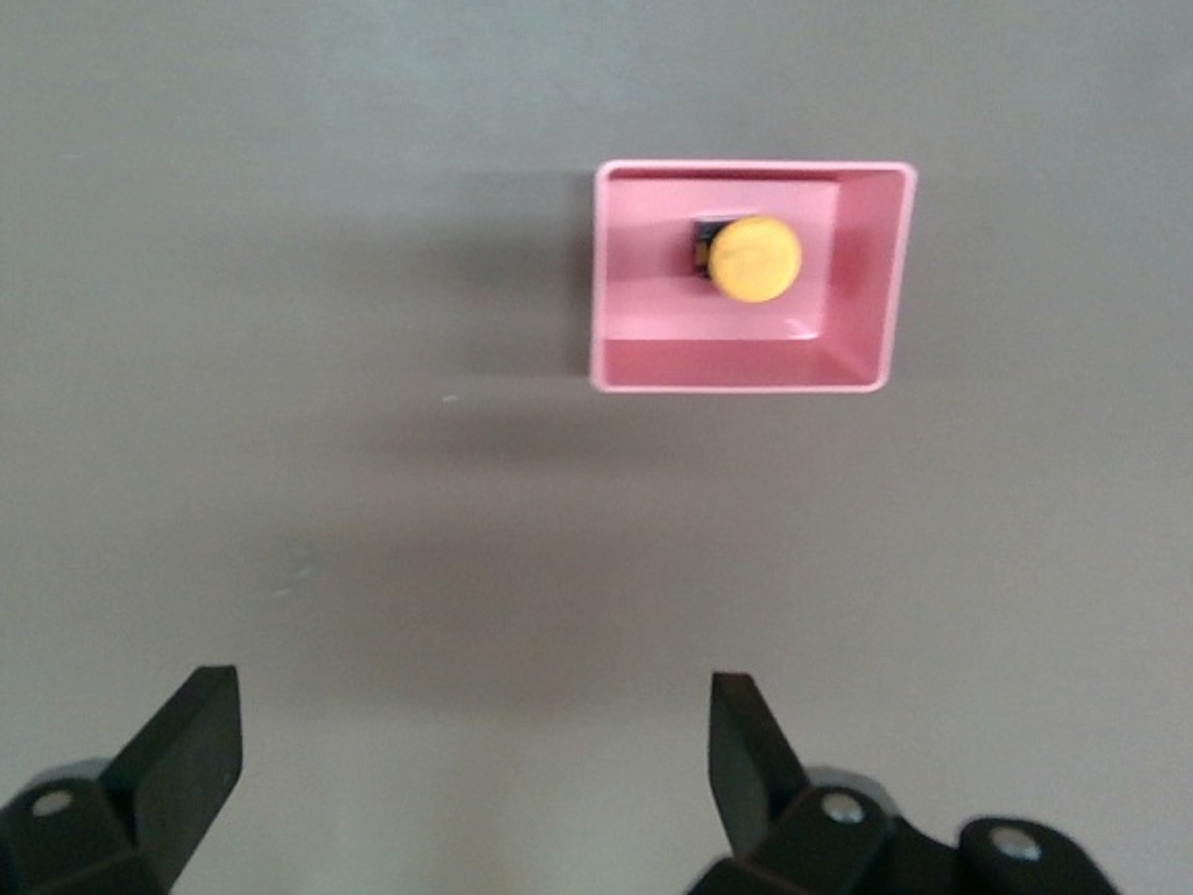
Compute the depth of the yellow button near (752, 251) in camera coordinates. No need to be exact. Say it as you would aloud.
thirty-six centimetres
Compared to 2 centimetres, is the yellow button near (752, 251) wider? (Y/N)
Y
